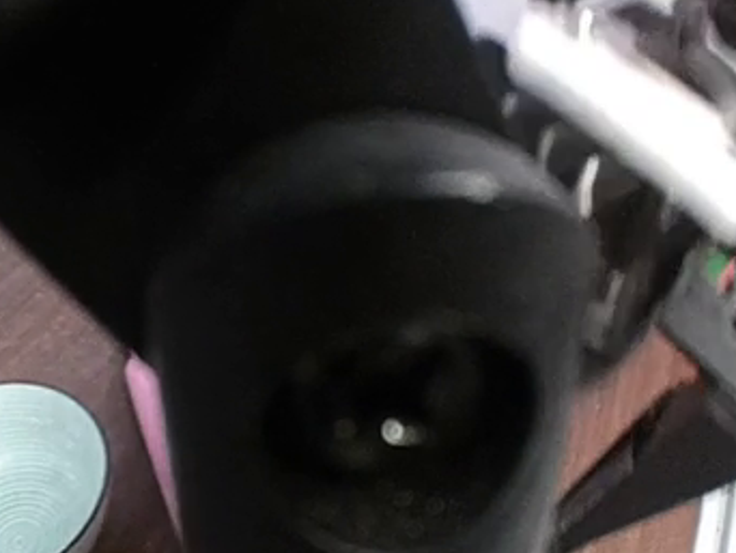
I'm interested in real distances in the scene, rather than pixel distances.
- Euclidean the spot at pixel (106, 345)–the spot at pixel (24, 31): 41.3cm
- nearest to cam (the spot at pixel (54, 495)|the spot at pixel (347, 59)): The spot at pixel (347, 59)
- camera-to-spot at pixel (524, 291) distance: 4.4cm
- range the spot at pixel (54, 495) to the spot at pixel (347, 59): 32.8cm
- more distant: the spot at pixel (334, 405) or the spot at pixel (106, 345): The spot at pixel (106, 345)
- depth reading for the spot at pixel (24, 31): 3.6cm
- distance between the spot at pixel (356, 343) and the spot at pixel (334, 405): 0.5cm
